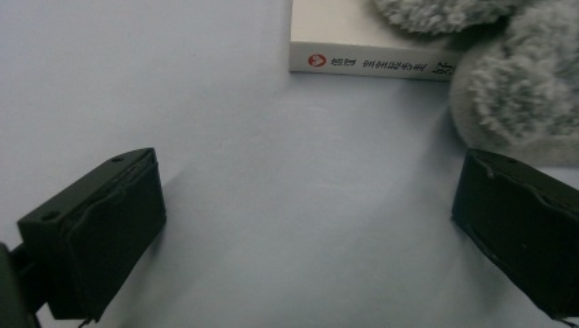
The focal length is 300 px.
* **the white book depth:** 4in
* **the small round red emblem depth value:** 4in
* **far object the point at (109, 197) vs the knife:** Not visible
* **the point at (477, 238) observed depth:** 3in
